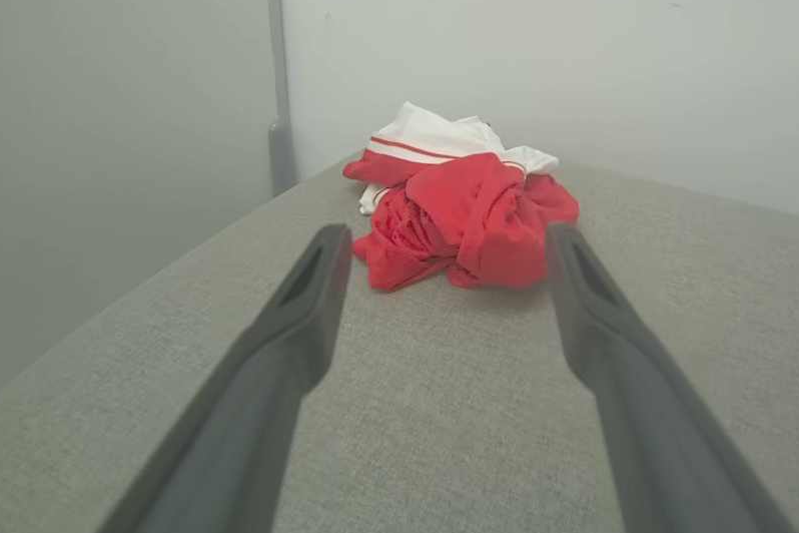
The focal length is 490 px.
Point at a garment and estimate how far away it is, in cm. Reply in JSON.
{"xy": [465, 210], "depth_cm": 27.8}
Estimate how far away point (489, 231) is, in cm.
26.0
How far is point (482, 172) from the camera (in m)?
0.289
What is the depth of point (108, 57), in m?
0.583
